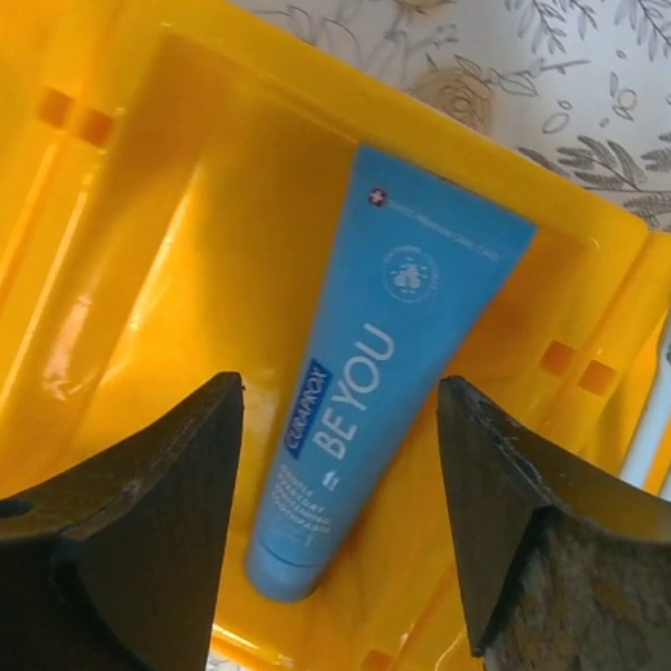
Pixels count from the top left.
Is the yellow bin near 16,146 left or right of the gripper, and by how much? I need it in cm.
left by 6.8 centimetres
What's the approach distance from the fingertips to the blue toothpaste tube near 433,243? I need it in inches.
about 1.0 inches
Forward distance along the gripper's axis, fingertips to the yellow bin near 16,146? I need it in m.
about 0.033 metres
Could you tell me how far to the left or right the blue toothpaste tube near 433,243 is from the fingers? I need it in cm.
right by 2.1 centimetres
